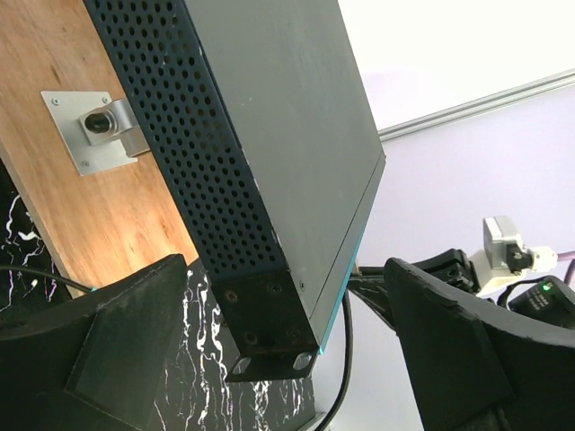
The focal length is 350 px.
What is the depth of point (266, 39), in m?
0.193
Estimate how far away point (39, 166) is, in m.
0.364
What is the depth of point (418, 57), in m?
0.936
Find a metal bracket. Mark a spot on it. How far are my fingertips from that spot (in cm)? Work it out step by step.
Where the fingertips would meet: pixel (284, 264), depth ≈ 14.9 cm
Metal bracket: pixel (99, 127), depth ≈ 40.2 cm
Forward = object depth - fingertip depth = 40.2 - 14.9 = 25.3 cm
Right of the fingertips ≈ -21.8 cm
Down from the fingertips ≈ -12.5 cm
Straight-line distance = √(forward² + right² + down²) = √(25.3² + (-21.8)² + (-12.5)²) = 35.7 cm
